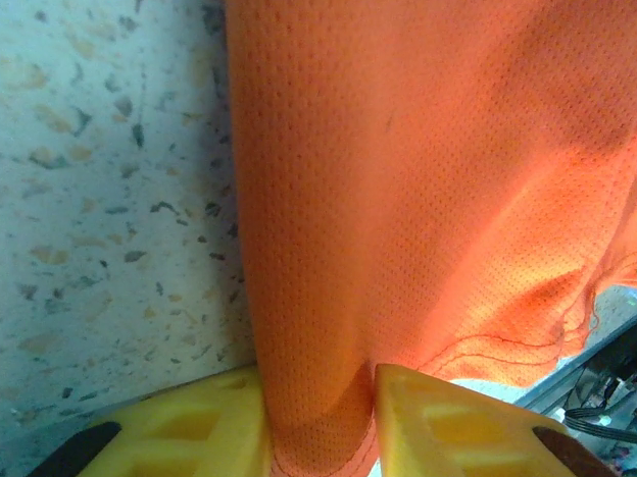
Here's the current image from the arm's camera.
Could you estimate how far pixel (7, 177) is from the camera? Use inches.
1.9

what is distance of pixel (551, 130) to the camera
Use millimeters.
100

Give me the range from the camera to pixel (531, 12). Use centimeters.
8.0

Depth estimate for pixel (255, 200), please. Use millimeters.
60

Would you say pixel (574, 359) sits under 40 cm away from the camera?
yes

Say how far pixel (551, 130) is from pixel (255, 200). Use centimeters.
8.2

